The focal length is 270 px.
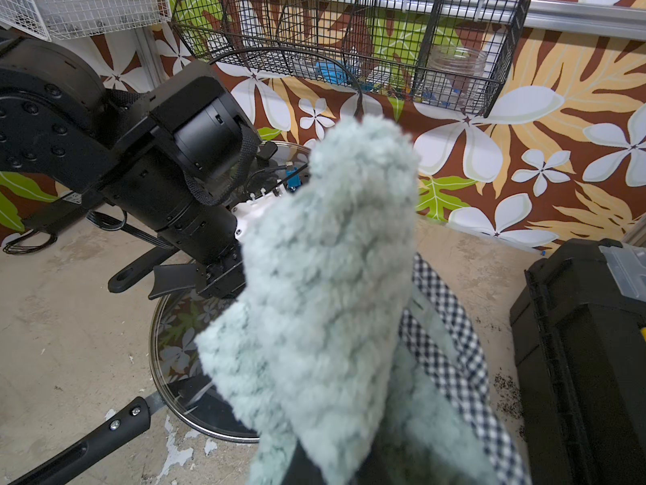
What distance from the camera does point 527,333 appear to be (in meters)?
0.41

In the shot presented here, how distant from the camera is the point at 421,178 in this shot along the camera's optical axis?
0.65 meters

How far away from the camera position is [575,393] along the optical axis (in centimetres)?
28.4

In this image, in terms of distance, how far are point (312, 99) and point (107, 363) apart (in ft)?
2.01

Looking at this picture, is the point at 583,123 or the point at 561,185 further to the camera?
the point at 561,185

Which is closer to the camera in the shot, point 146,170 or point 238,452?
point 146,170

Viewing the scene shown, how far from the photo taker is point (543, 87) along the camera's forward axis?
0.45 meters

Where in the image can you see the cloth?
[324, 294]

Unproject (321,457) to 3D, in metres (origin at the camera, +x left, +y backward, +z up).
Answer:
(0.000, -0.058, -0.043)

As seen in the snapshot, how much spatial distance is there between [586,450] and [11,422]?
65.8 cm

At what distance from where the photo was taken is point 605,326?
0.28 m

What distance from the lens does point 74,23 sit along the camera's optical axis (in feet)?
1.57

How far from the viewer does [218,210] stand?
0.26m

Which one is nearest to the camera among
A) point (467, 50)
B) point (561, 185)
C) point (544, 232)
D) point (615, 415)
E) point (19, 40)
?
point (19, 40)

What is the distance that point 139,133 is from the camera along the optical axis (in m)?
0.19

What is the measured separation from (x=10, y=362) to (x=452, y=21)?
84.6 cm

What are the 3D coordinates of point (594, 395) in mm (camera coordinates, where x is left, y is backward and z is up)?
(-271, -261, -143)

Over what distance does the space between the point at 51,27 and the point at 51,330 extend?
0.46m
